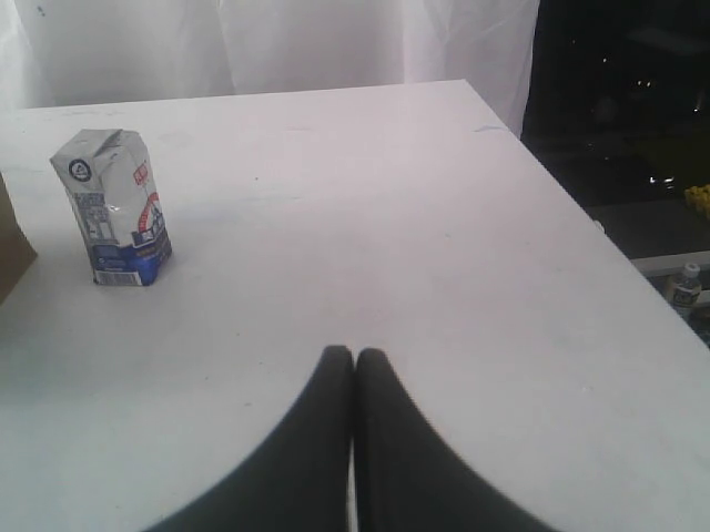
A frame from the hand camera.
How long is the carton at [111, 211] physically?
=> About 11.3 cm.
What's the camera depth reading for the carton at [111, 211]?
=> About 36.4 cm.
